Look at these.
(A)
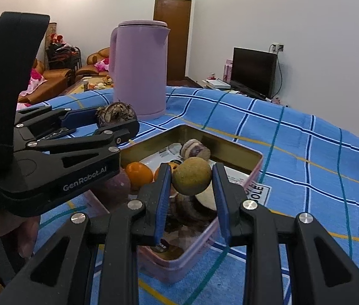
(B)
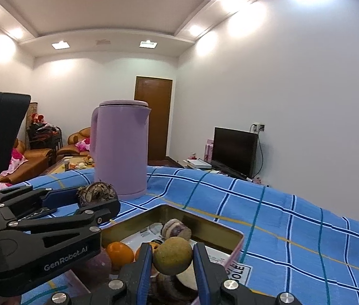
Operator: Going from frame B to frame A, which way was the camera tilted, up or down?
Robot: Down.
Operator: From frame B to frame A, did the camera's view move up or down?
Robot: Down.
